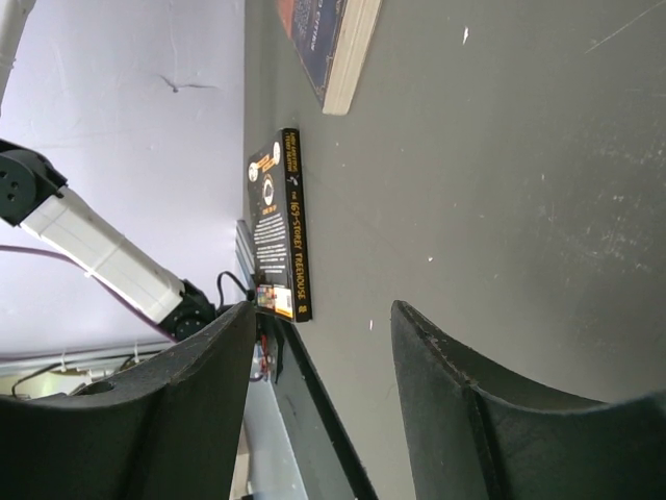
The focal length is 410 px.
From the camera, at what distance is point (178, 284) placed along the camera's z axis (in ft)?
1.822

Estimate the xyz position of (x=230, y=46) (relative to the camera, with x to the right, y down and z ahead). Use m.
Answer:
(-0.182, -0.368, 0.720)

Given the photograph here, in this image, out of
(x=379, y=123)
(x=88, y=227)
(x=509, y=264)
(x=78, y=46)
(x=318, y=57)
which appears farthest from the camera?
(x=78, y=46)

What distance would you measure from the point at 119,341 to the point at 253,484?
423 mm

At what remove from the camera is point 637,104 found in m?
0.114

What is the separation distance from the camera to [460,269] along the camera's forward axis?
7.59 inches

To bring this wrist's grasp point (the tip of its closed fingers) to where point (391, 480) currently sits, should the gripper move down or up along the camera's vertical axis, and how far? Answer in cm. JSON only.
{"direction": "down", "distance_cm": 13.4}

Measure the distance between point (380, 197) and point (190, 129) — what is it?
60.9 centimetres

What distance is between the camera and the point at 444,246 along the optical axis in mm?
203

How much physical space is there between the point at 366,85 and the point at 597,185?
0.588 ft

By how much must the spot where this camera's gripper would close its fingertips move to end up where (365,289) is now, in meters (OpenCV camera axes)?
(0.027, 0.005, 0.144)

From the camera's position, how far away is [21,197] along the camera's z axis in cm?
42.5

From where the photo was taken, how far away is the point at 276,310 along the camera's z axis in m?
0.467

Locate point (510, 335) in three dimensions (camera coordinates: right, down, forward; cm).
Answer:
(7.3, 3.4, 16.6)

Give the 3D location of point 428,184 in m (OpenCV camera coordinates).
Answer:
(0.050, -0.036, 0.213)

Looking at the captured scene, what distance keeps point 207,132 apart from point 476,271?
0.702m

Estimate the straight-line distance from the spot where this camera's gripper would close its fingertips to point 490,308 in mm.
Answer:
77

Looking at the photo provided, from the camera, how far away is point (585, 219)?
0.432 ft

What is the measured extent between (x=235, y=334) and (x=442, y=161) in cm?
13.5

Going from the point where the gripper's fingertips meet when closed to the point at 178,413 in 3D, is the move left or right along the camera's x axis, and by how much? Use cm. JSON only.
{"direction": "left", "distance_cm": 2.4}

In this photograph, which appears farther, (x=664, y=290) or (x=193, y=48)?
(x=193, y=48)

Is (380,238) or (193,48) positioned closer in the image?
(380,238)

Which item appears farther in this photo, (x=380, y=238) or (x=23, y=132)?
(x=23, y=132)

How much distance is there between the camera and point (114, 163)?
0.739 metres

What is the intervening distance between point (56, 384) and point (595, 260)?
3.396 ft

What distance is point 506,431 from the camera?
0.054m

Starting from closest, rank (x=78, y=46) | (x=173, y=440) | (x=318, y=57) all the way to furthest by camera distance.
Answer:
(x=173, y=440) → (x=318, y=57) → (x=78, y=46)
